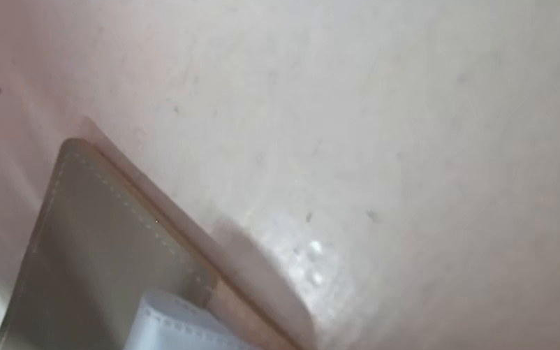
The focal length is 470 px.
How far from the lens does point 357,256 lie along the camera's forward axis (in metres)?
0.09

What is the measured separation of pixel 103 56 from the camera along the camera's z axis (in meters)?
0.12

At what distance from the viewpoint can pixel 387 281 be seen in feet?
0.28

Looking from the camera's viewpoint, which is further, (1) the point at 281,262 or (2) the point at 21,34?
(2) the point at 21,34

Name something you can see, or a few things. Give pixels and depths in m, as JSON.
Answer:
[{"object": "floppy sleeve", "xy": [182, 341], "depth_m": 0.090}]

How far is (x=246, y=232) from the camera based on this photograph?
0.10 metres

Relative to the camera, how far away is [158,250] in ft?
0.37

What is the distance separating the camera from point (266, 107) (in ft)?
0.31

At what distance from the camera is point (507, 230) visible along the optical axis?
7.8cm

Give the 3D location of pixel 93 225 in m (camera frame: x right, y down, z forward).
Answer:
(-0.053, 0.013, 0.123)

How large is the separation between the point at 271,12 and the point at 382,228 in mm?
43

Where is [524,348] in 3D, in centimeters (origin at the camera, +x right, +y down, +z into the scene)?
(3.6, 2.5, 7.8)

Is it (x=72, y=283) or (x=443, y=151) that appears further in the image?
(x=72, y=283)

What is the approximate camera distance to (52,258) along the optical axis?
134mm

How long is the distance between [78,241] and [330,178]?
79 millimetres

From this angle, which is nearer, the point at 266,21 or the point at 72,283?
the point at 266,21
